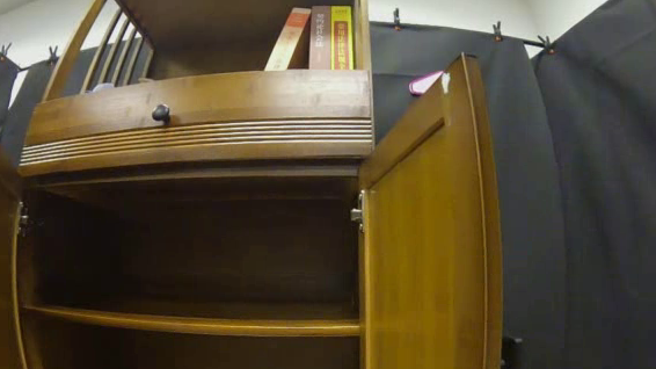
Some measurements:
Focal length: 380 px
the spot at pixel (634,78) depth value	0.723 m
the spot at pixel (161,55) depth value	1.003 m
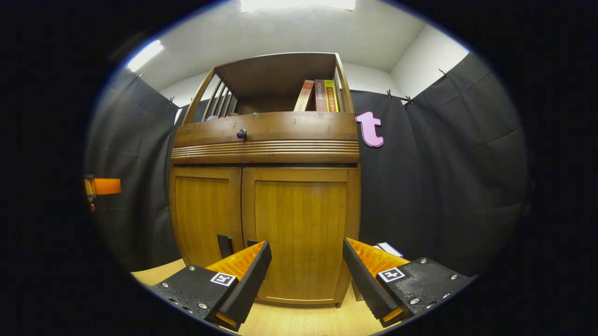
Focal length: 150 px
the spot at pixel (369,71) depth value	1.690 m
the spot at pixel (217,178) depth value	0.348 m
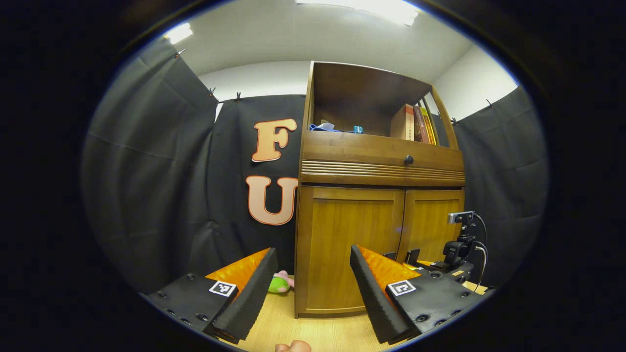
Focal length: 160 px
the spot at pixel (219,136) depth value	0.883 m
the spot at pixel (409,138) depth value	0.553 m
